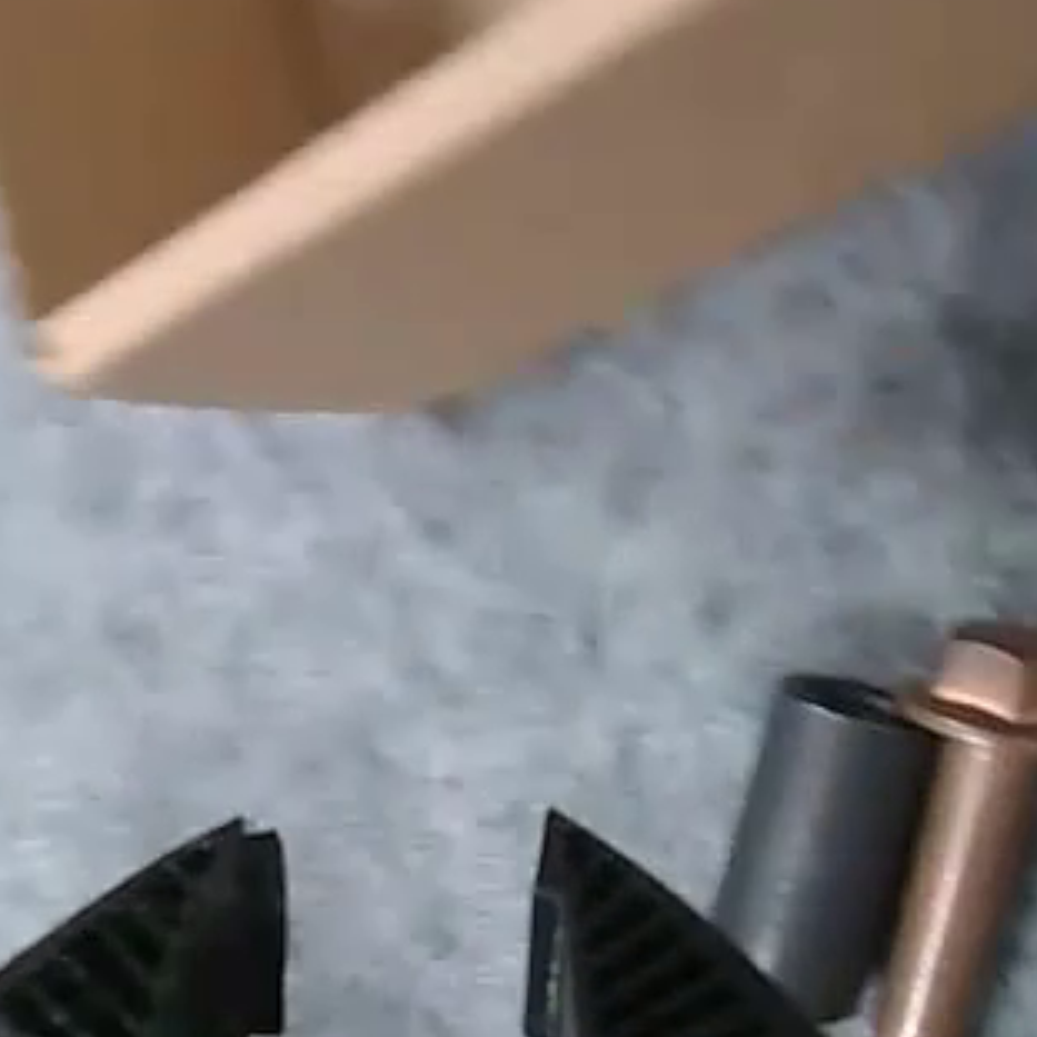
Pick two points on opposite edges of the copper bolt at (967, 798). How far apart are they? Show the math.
Actual size ~ 4.2 cm
Opposite edges: (877, 1028), (1034, 631)
Size in the image = sqrt((1034 - 877)**2 + (1028 - 631)**2) = 427 px
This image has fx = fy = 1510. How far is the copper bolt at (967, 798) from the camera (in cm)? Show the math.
Distance = focal length * actual size / size in the image = 1510 * 4.2 / 427 = 14.9 cm
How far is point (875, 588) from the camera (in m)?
0.15
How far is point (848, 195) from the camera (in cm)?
14.3
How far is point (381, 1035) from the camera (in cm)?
19.5
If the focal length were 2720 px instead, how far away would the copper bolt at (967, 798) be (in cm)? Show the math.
Distance = focal length * actual size / size in the image = 2720 * 4.2 / 427 = 26.8 cm
